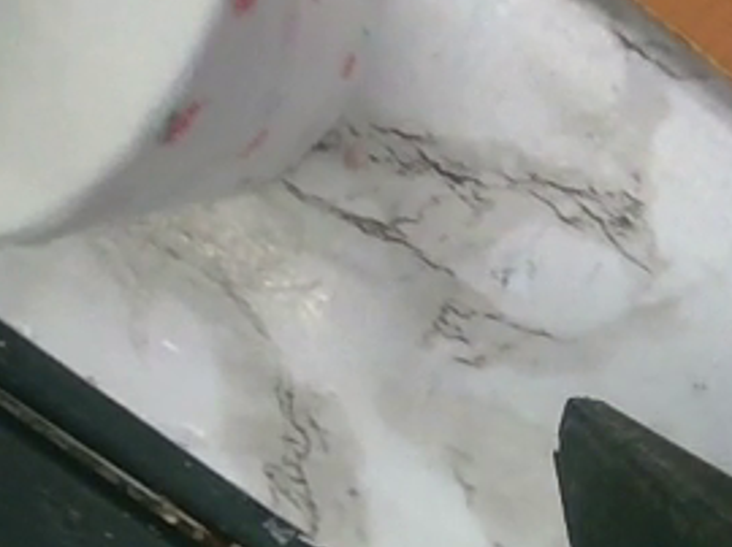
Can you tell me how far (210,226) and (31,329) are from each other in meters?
0.060

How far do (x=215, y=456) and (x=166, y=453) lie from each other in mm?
17

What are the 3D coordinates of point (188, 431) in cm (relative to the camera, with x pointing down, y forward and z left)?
(4.3, 28.3, 4.8)

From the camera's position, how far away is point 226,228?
0.274 metres

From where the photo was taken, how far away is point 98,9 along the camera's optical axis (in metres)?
0.154

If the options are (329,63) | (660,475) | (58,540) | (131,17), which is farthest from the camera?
(58,540)

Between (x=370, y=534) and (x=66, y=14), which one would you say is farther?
(x=370, y=534)

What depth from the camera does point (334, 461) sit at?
0.277 m

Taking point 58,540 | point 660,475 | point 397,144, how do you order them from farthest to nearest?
point 58,540
point 397,144
point 660,475

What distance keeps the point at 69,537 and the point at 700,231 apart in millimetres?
187

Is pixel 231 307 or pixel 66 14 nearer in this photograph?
pixel 66 14

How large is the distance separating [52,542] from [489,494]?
124 mm

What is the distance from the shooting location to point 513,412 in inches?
10.50

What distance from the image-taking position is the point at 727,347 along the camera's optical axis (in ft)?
0.838

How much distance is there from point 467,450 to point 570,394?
29mm

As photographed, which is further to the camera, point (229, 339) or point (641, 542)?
point (229, 339)

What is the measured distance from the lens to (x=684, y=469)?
115mm

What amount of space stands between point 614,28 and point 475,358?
85 millimetres

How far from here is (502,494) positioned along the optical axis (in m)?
0.270

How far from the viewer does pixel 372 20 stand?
0.255 m

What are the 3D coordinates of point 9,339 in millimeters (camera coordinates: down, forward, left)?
(19, 296, 101)

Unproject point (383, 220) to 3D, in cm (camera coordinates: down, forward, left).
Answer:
(-1.3, 26.7, -0.4)

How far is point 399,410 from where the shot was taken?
27.2 centimetres
